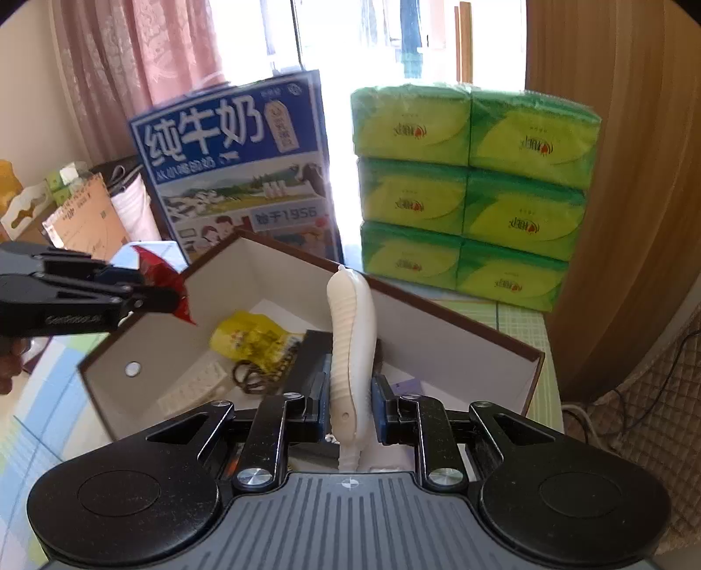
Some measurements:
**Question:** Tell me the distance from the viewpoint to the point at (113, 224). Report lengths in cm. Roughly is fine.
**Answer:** About 111 cm from the camera.

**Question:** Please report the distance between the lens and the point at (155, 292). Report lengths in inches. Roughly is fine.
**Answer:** Roughly 8 in.

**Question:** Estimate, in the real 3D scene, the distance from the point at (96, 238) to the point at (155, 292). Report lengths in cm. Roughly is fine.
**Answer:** It's about 122 cm.

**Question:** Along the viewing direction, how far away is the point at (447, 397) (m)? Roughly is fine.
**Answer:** 0.32 m, roughly.

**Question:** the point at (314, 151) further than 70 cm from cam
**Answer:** no

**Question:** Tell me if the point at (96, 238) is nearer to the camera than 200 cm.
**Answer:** yes

